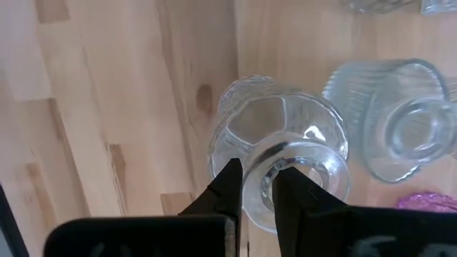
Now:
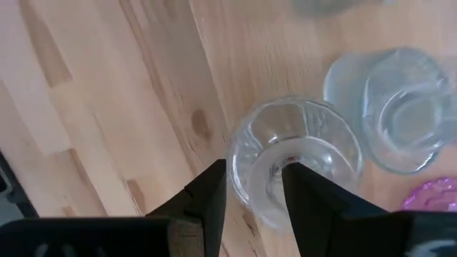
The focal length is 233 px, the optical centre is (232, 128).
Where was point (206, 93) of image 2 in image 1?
[219, 68]
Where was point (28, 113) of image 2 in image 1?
[4, 47]
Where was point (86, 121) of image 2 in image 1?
[76, 71]
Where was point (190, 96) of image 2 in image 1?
[201, 67]
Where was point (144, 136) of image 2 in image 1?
[141, 101]
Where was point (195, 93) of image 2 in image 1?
[207, 66]
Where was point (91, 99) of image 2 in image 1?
[87, 48]
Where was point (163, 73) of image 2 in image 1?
[176, 37]
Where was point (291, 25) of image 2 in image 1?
[330, 15]
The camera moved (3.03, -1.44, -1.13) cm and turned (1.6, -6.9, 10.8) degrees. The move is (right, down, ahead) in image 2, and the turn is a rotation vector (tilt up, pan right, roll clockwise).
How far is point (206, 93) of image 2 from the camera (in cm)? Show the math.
Match in image 1: (219, 68)
Lens distortion: small
Corrected for the turn = (219, 68) rotated by (-1.6, 6.9, -10.8) degrees = (237, 76)
Parallax in x = 237 - 206 = 31 px
Pixels from centre = 237 - 232 = 5 px
Depth = (focal length × move right - pixels from centre × move ahead) / parallax = (233 × 3.03 - 5 × (-1.13)) / 31 = (705.99 - (-5.65)) / 31 = 711.64 / 31 = 23.0 cm
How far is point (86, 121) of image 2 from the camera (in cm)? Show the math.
Match in image 1: (76, 71)
Lens distortion: small
Corrected for the turn = (76, 71) rotated by (-1.6, 6.9, -10.8) degrees = (108, 107)
Parallax in x = 108 - 86 = 22 px
Pixels from centre = 108 - 232 = -124 px
Depth = (focal length × move right - pixels from centre × move ahead) / parallax = (233 × 3.03 - (-124) × (-1.13)) / 22 = (705.99 - 140.12) / 22 = 565.87 / 22 = 25.7 cm
